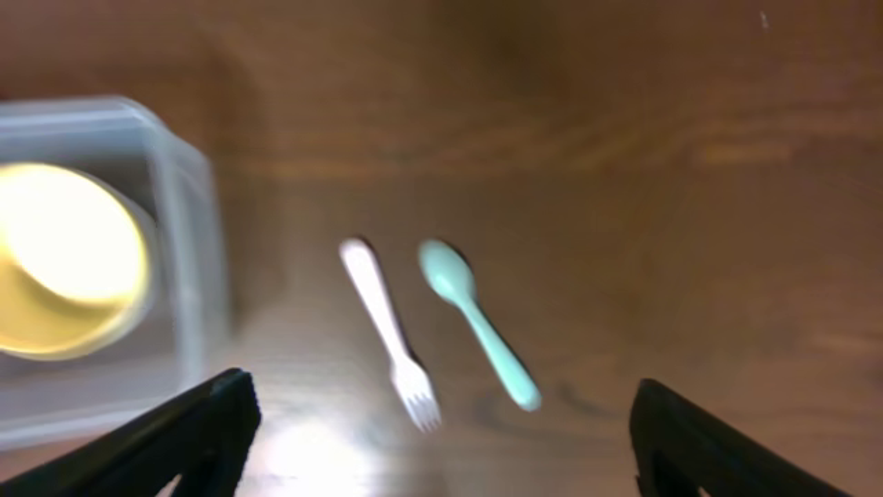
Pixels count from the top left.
- the yellow bowl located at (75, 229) side-to-side offset from the fingertips: 25 cm left
- forward reach from the gripper tips to the yellow bowl: 21 cm
- the green spoon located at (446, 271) z distance from camera: 37 cm
